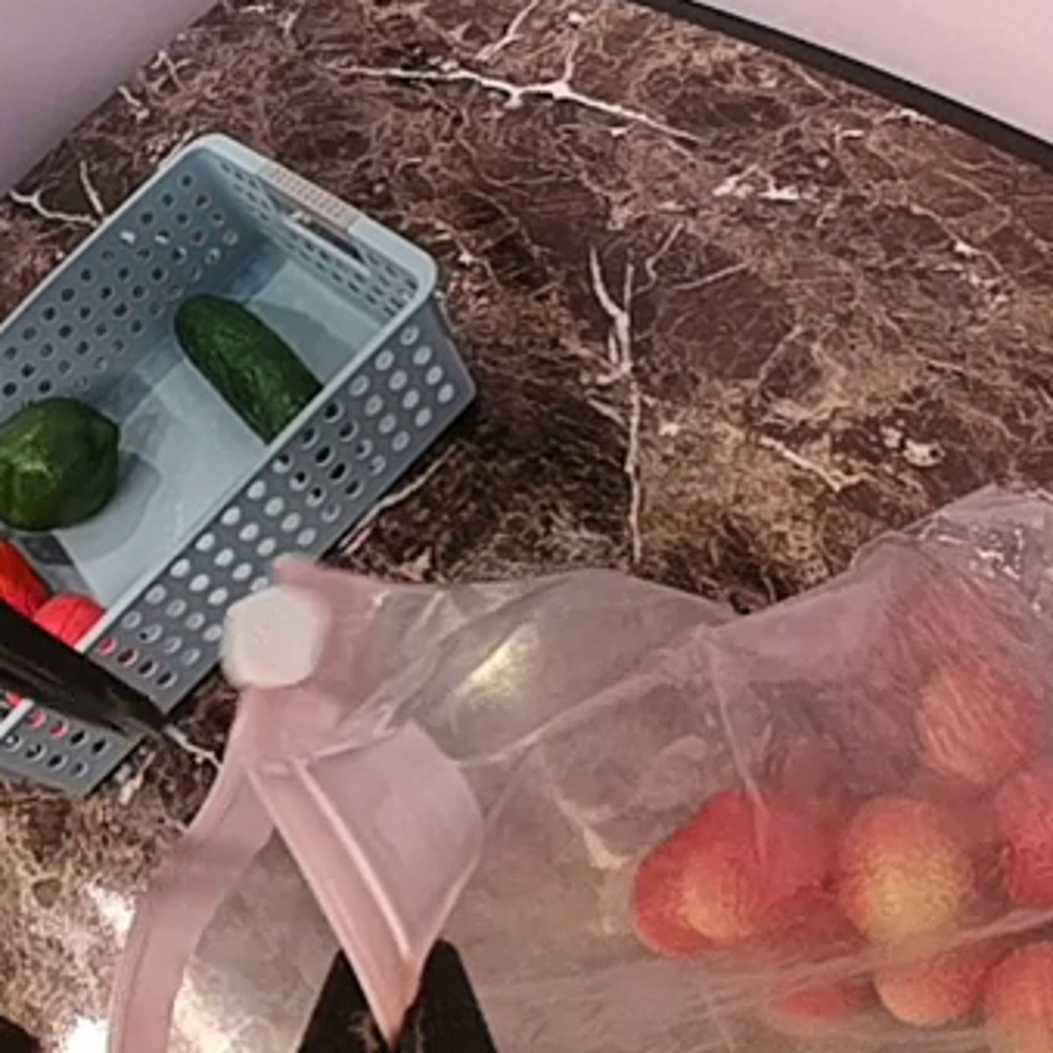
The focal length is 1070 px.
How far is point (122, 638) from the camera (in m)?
0.420
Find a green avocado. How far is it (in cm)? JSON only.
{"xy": [45, 467], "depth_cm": 51.3}
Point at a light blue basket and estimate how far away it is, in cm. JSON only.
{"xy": [197, 566], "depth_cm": 42.6}
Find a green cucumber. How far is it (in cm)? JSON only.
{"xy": [231, 349], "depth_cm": 52.1}
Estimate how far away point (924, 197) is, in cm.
45.5
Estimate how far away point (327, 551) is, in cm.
48.4
